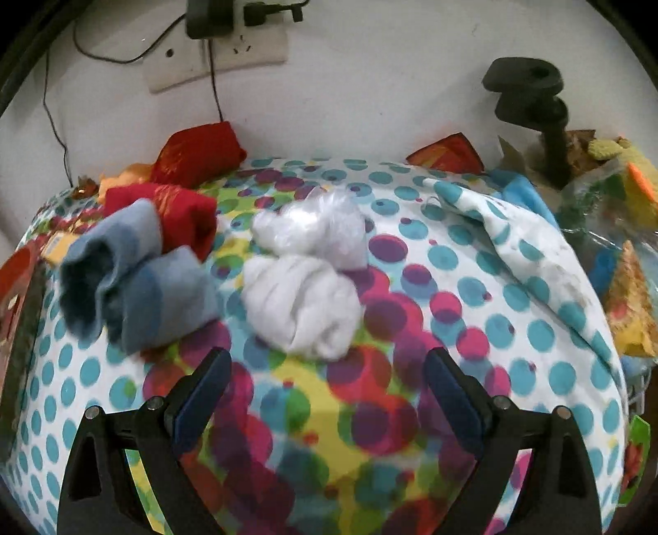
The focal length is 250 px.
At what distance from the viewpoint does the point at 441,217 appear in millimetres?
199

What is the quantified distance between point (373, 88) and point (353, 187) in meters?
0.11

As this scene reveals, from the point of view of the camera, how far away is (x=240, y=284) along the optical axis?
0.16 m

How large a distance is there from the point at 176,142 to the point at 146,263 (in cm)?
18.0

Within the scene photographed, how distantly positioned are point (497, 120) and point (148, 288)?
347 mm

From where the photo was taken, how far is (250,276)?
0.428 feet

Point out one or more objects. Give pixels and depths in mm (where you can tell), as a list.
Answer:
- crumpled clear plastic bag [313, 228]
- wall socket [218, 53]
- white rolled sock [300, 305]: 114 mm
- blue rolled socks [136, 279]: 89 mm

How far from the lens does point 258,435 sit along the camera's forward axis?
0.10 meters

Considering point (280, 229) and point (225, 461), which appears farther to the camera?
point (280, 229)

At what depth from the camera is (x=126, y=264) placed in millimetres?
84

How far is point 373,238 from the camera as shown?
183 mm

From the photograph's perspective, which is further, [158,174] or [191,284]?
[158,174]

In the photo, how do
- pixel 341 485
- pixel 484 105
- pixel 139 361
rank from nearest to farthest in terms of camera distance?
pixel 341 485
pixel 139 361
pixel 484 105

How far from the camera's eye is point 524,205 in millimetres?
179

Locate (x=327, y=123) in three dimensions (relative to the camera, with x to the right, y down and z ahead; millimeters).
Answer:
(0, -167, 235)

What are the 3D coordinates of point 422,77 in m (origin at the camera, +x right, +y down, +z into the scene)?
(0.096, -0.203, 0.180)

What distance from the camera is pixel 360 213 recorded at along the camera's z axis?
0.485 feet

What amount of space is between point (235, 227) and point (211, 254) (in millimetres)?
32
